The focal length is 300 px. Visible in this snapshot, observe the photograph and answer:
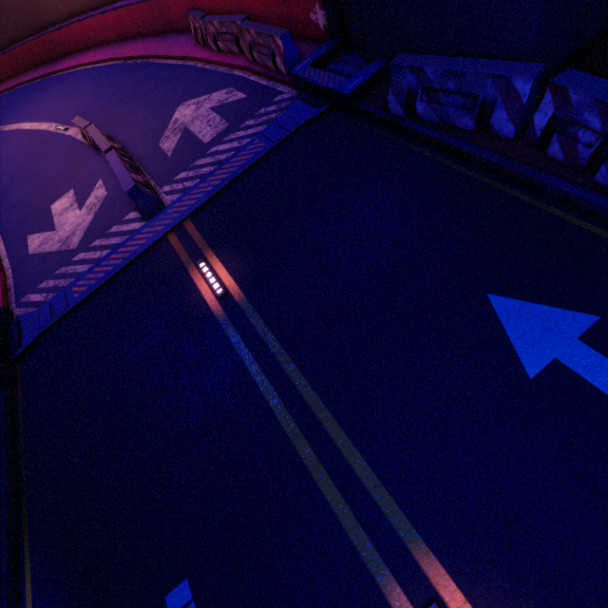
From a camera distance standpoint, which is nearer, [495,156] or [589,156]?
[589,156]

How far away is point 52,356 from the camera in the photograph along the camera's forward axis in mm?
6668

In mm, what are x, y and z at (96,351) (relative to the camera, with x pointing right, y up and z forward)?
(-4286, -991, 6277)

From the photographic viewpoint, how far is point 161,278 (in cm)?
664

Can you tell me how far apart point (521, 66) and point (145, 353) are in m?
7.76

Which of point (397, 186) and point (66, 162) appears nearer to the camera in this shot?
point (397, 186)

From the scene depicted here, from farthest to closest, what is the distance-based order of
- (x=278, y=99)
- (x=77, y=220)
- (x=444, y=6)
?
(x=77, y=220)
(x=278, y=99)
(x=444, y=6)

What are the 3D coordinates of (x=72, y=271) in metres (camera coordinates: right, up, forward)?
(-6.07, 0.86, 7.98)

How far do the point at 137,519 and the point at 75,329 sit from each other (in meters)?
4.46

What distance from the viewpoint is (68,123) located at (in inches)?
533

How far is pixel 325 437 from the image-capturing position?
407 centimetres

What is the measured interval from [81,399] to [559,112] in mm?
9193

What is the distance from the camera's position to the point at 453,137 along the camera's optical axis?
17.9ft

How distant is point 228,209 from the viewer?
698 cm

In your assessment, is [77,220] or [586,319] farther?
[77,220]

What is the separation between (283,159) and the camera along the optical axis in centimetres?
715

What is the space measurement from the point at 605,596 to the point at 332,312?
3966 mm

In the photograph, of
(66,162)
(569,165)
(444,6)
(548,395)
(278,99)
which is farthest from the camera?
(66,162)

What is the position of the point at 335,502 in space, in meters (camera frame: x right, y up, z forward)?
(0.39, -2.41, 3.69)

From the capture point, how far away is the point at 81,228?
8.86 m

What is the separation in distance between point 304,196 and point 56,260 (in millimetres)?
7324

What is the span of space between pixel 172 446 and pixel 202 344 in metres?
1.68

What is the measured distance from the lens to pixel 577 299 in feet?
12.5
